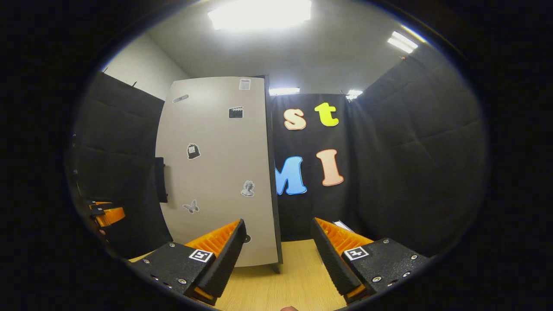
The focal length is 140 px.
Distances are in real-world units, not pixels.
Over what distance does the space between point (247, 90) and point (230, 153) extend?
0.814ft

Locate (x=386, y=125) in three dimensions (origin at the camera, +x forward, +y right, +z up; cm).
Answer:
(67.0, 71.4, 24.4)

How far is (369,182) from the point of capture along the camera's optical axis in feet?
2.551

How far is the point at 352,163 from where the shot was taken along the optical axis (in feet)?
3.055

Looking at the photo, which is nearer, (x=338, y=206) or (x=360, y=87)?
(x=338, y=206)

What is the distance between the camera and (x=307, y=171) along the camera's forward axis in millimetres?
950

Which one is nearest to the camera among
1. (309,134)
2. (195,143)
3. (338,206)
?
(195,143)

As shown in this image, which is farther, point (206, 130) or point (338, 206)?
point (338, 206)

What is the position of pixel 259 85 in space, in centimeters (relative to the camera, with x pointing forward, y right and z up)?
(41.6, -6.1, 28.9)

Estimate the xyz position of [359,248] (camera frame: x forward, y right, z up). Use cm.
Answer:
(6.2, 5.7, -6.9)

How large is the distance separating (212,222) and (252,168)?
0.225 meters

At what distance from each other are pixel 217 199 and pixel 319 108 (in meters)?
1.121

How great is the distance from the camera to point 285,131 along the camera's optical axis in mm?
1039

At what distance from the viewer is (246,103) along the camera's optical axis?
0.399 meters

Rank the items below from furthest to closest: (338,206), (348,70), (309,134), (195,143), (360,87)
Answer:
(360,87) > (348,70) > (309,134) > (338,206) > (195,143)

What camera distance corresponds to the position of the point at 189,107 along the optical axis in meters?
0.354

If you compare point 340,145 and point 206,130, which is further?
point 340,145

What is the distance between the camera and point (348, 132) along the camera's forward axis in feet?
3.303

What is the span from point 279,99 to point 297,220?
1.125 meters

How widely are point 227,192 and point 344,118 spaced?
1129mm

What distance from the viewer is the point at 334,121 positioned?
104.8cm

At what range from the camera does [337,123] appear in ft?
3.414

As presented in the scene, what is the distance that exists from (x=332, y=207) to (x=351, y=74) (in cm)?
236.2
